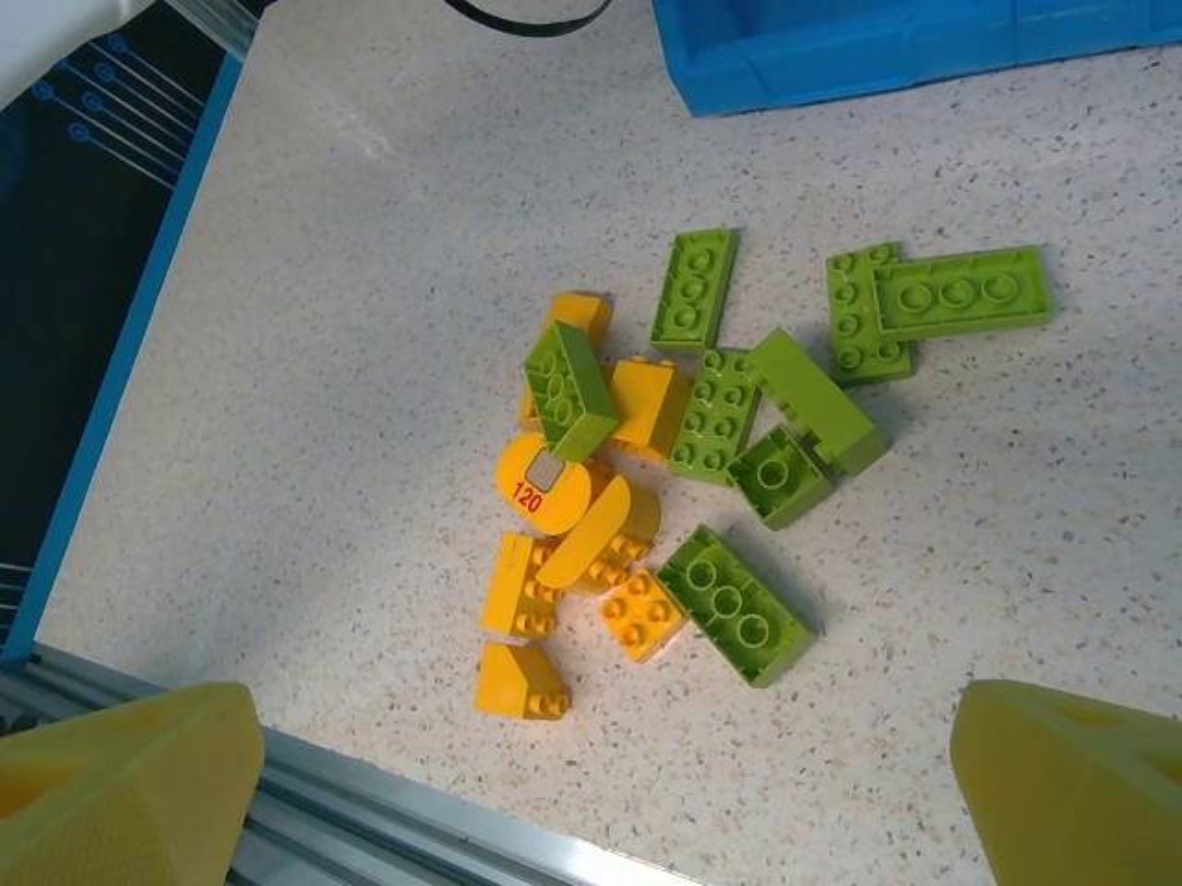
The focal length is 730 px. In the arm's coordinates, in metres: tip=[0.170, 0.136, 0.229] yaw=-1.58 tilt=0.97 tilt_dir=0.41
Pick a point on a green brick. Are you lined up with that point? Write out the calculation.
Green brick: pixel (979, 290)
Going straight down, the gripper lands at: (902, 736)
Error right in the picture ≈ 0.058 m
Error up in the picture ≈ 0.167 m
Picture right, in the arm's axes = (cos(yaw), sin(yaw)) = (cos(-1.58), sin(-1.58)) = (-0.009, -1.000)
Picture up, in the arm's axes = (-sin(yaw), cos(yaw)) = (1.000, -0.009)
Move = error right × picture right + error up × picture up = 0.058 × (-0.009, -1.000) + 0.167 × (1.000, -0.009) = (0.166, -0.060) m
Target = tip + move = (0.170, 0.136) + (0.166, -0.060) = (0.336, 0.076) m
Distance to move = √(0.166² + (-0.060)²) = 0.177 m
Lined up (within 0.02 m)? 0.177 ≥ 0.02, so no
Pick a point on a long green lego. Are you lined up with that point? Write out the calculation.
Long green lego: pixel (745, 619)
Going straight down, the gripper lands at: (902, 736)
Error right in the picture ≈ -0.049 m
Error up in the picture ≈ 0.045 m
Picture right, in the arm's axes = (cos(yaw), sin(yaw)) = (cos(-1.58), sin(-1.58)) = (-0.009, -1.000)
Picture up, in the arm's axes = (-sin(yaw), cos(yaw)) = (1.000, -0.009)
Move = error right × picture right + error up × picture up = -0.049 × (-0.009, -1.000) + 0.045 × (1.000, -0.009) = (0.045, 0.049) m
Target = tip + move = (0.170, 0.136) + (0.045, 0.049) = (0.215, 0.185) m
Distance to move = √(0.045² + 0.049²) = 0.067 m
Lined up (within 0.02 m)? 0.067 ≥ 0.02, so no
